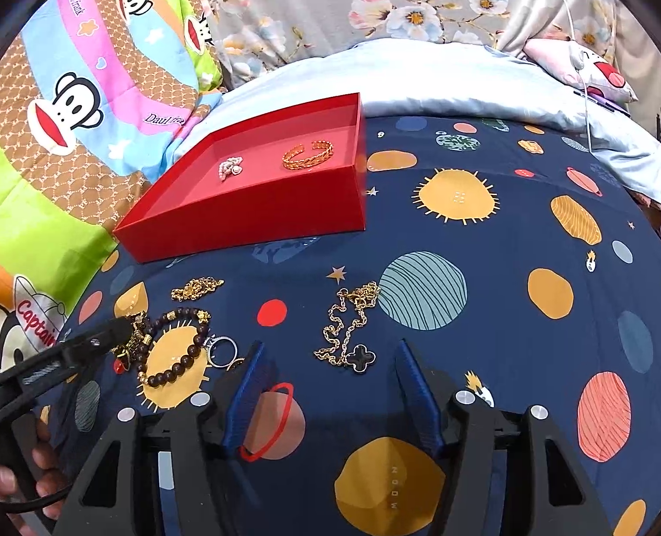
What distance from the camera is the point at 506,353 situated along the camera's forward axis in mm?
104

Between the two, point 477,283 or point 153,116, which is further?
point 153,116

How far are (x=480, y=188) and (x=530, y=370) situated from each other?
0.487 feet

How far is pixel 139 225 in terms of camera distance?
0.194m

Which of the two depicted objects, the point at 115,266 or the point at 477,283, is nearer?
the point at 477,283

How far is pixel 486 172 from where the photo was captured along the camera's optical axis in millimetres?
199

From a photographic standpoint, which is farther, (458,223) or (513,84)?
(513,84)

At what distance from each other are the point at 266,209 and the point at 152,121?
554 mm

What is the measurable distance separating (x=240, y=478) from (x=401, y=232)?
172 mm

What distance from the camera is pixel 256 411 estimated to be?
0.381 feet

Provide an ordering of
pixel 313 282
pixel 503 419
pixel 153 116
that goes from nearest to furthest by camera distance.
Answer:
1. pixel 503 419
2. pixel 313 282
3. pixel 153 116

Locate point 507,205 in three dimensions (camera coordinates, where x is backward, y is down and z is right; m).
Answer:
(-0.168, -0.049, 0.134)

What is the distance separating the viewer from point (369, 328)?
0.134 meters

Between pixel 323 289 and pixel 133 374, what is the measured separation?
0.504 ft

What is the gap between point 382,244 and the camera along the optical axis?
6.65 inches

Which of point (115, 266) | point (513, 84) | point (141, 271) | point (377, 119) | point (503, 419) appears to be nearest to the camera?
point (503, 419)

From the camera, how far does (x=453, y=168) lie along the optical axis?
0.214 m

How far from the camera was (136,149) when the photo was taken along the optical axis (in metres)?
0.389

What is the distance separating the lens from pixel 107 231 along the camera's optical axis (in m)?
0.297

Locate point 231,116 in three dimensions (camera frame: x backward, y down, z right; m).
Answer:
(-0.444, -0.302, -0.195)

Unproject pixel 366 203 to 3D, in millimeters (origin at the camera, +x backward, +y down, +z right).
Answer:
(-202, -50, 28)

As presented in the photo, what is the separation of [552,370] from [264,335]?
15.7 centimetres

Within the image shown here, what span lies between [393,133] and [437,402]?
0.309m
